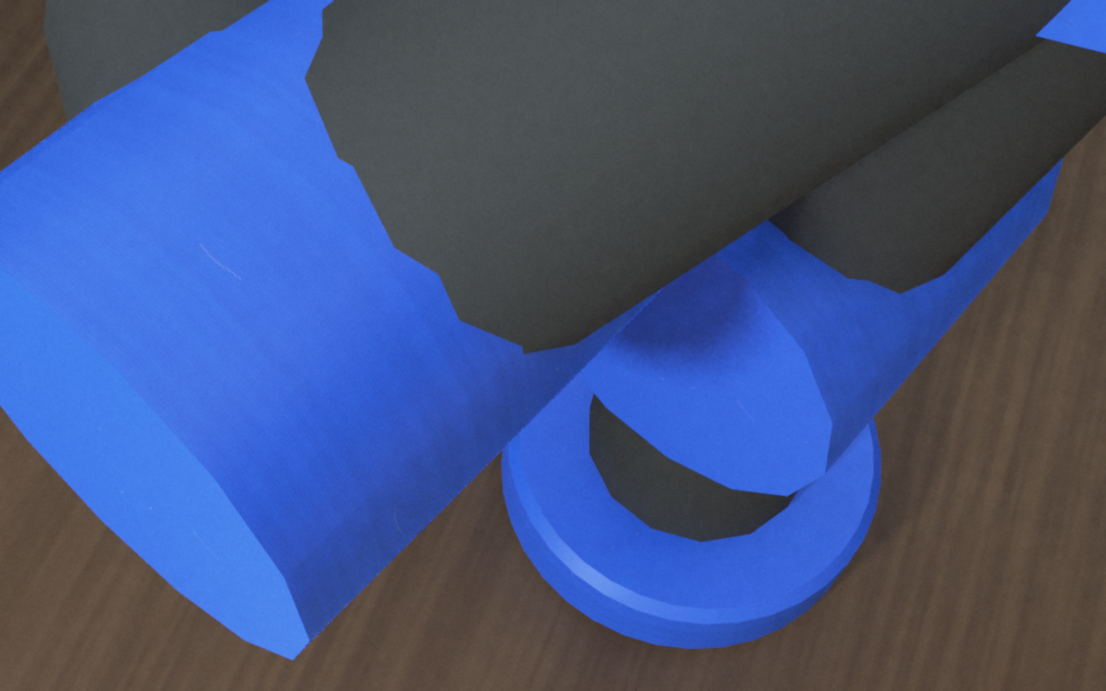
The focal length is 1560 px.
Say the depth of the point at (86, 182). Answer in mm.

Its depth is about 263 mm.

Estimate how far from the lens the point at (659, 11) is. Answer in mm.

It's roughly 246 mm from the lens.

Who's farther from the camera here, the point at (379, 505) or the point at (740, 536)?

It would be the point at (740, 536).

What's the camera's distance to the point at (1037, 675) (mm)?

About 570 mm from the camera.

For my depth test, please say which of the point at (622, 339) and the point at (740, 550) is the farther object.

The point at (740, 550), I'd say.

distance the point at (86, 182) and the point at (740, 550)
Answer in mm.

Estimated: 330 mm.

